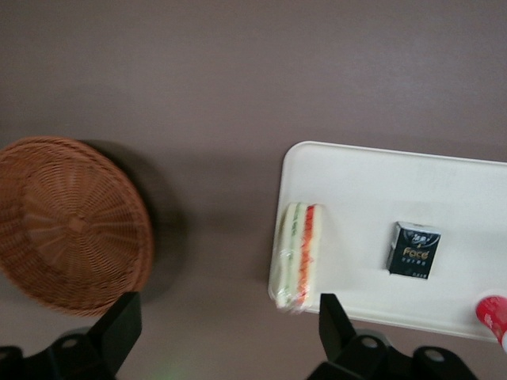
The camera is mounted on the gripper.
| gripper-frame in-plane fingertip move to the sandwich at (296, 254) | 2.7 inches right, 2.8 inches down. |
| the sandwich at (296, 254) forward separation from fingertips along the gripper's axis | 9.6 inches. |
